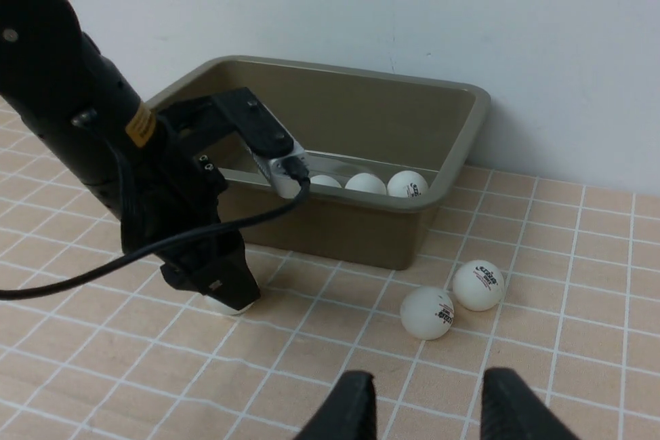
Could you tell me the width of the ball located at x=425, y=307?
4.0 centimeters.
